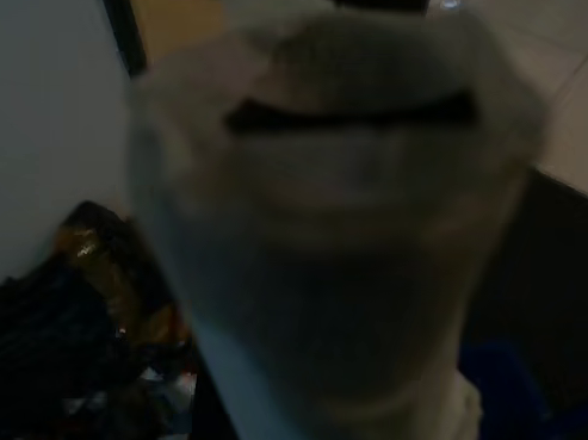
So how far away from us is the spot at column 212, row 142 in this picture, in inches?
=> Looks like 2.6 in.
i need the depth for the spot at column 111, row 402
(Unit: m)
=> Estimated at 0.451 m.
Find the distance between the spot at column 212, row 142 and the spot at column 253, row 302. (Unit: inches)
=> Close to 1.0 in.
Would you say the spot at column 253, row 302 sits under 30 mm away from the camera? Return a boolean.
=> false
